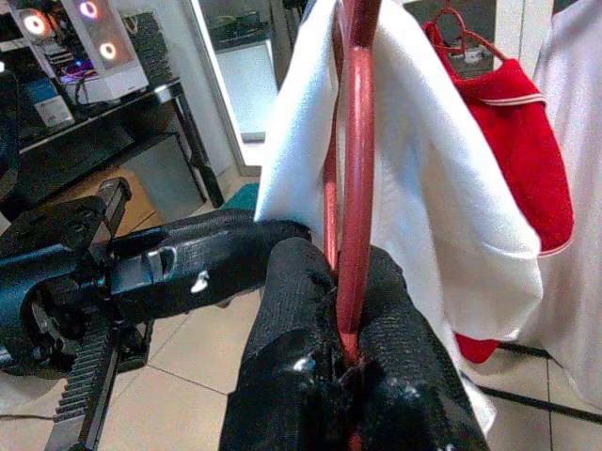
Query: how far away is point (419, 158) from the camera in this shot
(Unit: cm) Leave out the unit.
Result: 12.4
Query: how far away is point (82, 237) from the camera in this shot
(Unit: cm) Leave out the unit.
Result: 12.9
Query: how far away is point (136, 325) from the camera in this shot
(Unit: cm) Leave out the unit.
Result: 14.2
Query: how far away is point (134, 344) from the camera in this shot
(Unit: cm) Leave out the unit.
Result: 14.3
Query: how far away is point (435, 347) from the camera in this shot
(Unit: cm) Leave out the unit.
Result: 6.0
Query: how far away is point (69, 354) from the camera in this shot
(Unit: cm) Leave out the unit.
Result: 13.0
